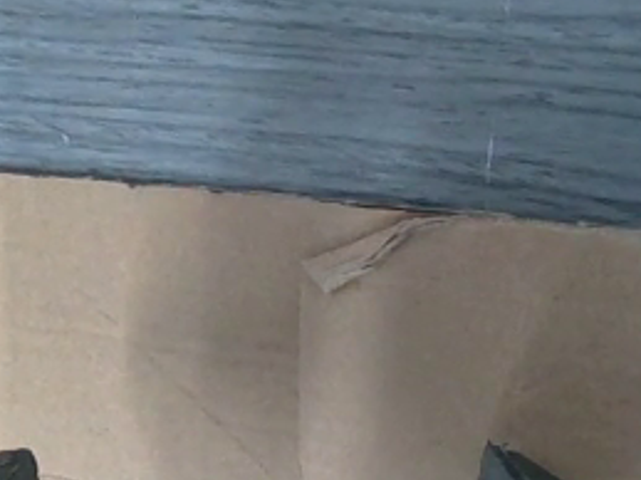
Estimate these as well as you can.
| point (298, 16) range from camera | 151 millimetres |
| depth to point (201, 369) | 168 millimetres |
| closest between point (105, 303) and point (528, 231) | Point (528, 231) |
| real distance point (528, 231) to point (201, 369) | 61 millimetres |
